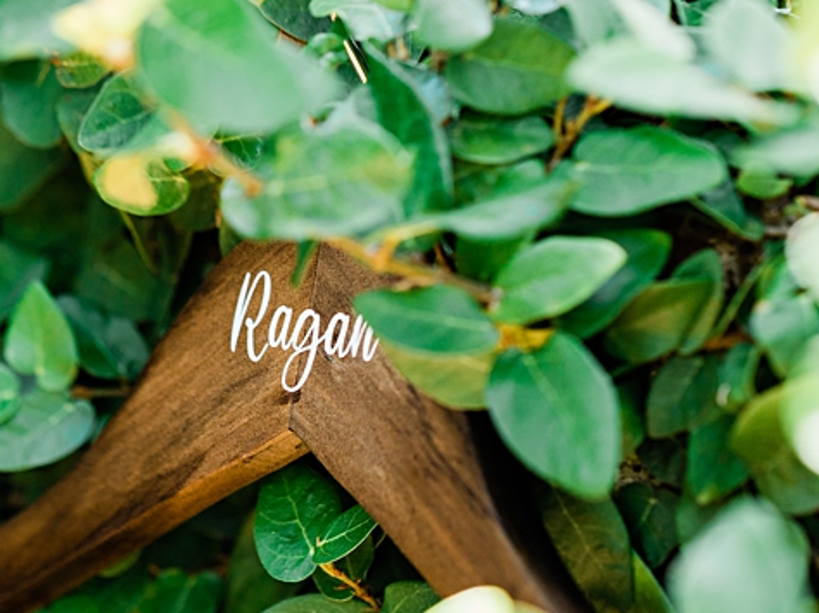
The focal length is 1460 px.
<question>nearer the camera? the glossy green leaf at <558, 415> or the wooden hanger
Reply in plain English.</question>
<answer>That's the glossy green leaf.</answer>
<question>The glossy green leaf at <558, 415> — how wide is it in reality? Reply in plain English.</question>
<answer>I'd say 3.7 cm.</answer>
